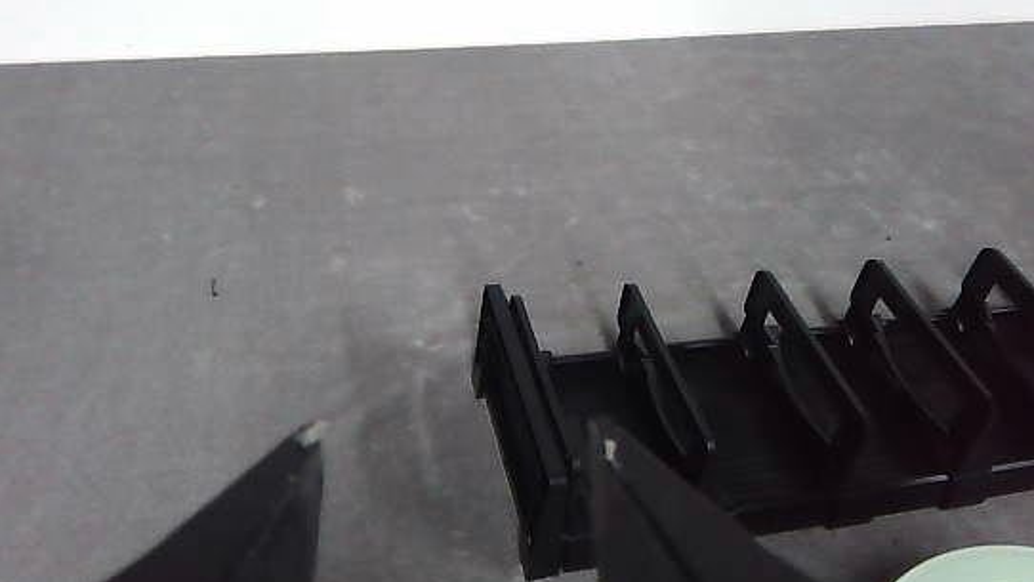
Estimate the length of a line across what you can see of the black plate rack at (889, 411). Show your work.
Physical size ≈ 12.9 cm
Edges: (759, 274), (778, 529)
Apparent size = √((778 - 759)² + (529 - 274)²) = 256 px
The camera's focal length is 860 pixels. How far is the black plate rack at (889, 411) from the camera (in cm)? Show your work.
Depth = focal length × physical size / apparent size = 860 × 12.9 / 256 = 43.3 cm
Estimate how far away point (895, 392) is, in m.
0.486
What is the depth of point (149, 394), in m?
0.476
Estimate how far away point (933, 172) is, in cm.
68.1
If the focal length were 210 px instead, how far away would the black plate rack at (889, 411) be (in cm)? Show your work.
Depth = focal length × physical size / apparent size = 210 × 12.9 / 256 = 10.6 cm
